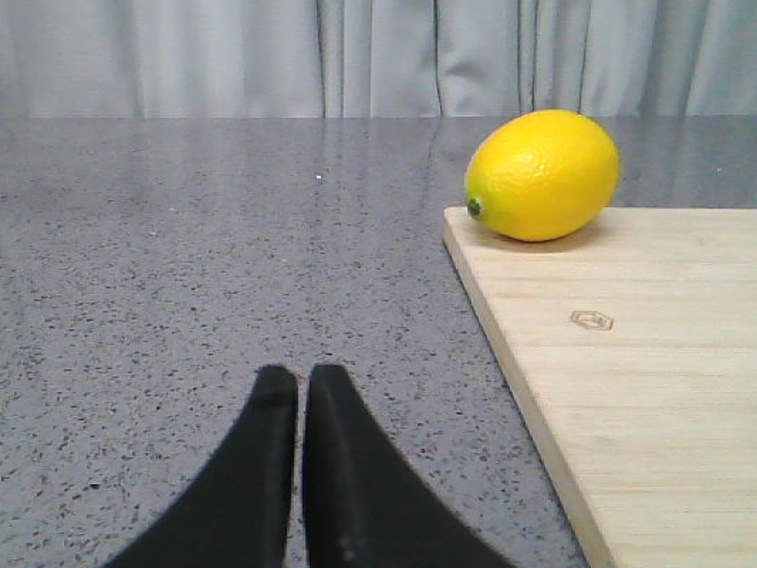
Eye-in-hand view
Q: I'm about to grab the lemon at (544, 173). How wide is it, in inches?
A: Around 3.0 inches.
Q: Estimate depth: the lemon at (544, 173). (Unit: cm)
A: Around 34.6 centimeters.
